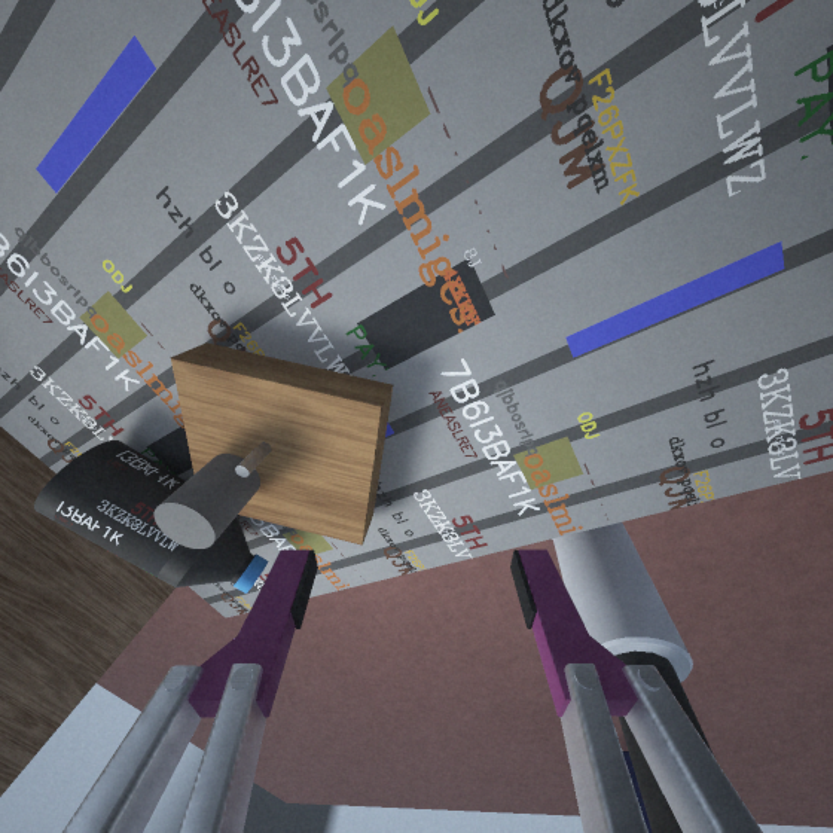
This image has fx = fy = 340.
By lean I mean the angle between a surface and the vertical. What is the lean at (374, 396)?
1°

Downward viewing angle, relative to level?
60°

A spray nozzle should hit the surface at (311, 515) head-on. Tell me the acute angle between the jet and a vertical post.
0°

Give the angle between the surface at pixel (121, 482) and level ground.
75°

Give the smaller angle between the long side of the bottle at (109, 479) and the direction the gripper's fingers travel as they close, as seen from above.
38°

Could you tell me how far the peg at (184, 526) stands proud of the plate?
51 mm

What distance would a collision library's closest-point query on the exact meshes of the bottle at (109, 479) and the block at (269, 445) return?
9 mm

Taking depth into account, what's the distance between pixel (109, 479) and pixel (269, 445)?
137 mm

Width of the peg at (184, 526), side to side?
39 mm

